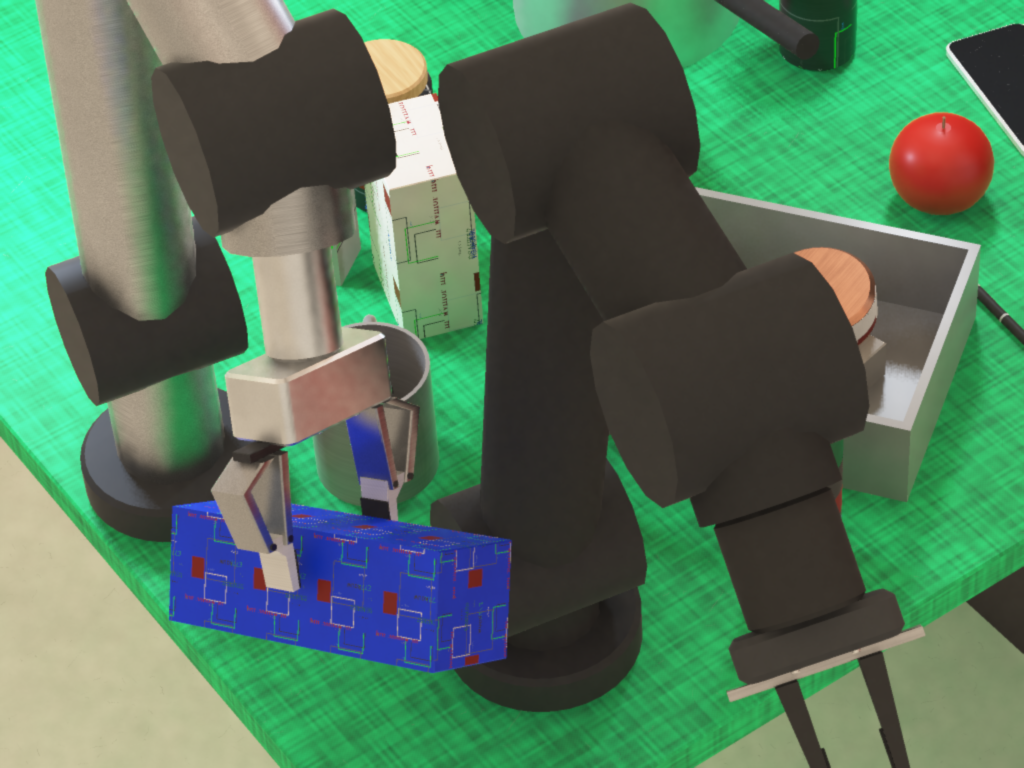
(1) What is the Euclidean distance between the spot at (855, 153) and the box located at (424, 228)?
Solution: roughly 0.40 m
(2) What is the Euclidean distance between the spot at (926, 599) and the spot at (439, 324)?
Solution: roughly 0.45 m
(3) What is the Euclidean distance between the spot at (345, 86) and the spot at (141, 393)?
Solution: roughly 0.50 m
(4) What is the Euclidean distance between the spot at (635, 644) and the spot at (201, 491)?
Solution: roughly 0.34 m
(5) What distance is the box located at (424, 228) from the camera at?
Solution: 2.42 m from the camera.
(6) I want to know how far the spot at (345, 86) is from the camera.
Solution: Maybe 1.86 m.
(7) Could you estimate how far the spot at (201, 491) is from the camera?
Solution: I'd estimate 2.35 m.
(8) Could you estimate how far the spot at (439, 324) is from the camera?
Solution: Roughly 2.49 m from the viewpoint.
